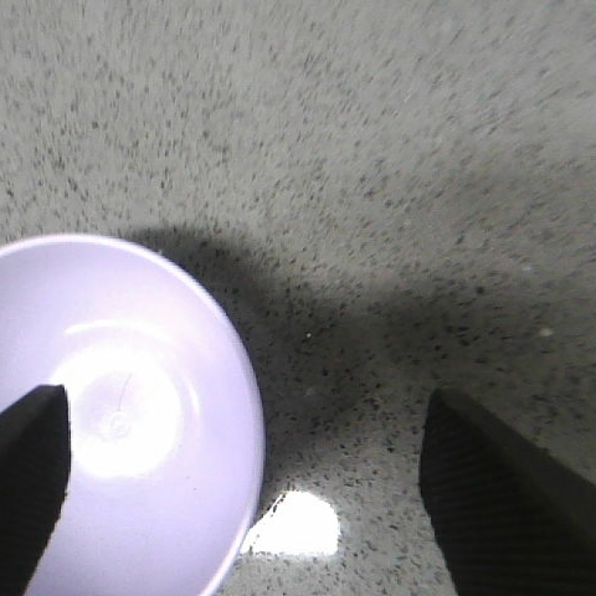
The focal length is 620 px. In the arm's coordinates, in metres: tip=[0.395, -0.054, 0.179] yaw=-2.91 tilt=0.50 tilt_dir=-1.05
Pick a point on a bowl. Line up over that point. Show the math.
Bowl: pixel (94, 316)
Going straight down, the gripper lands at: (293, 393)
Gap right in the picture ≈ -0.076 m
Gap up in the picture ≈ 0.028 m
Picture right, in the arm's axes = (cos(yaw), sin(yaw)) = (cos(-2.91), sin(-2.91)) = (-0.973, -0.230)
Picture up, in the arm's axes = (-sin(yaw), cos(yaw)) = (0.230, -0.973)
Move = gap right · picture right + gap up · picture up = -0.076 · (-0.973, -0.230) + 0.028 · (0.230, -0.973) = (0.080, -0.010) m
Target = tip + move = (0.395, -0.054) + (0.080, -0.010) = (0.475, -0.064) m
Distance to move = √(0.080² + (-0.010)²) = 0.081 m
Lined up already (within 0.02 m)? 0.081 ≥ 0.02, so no
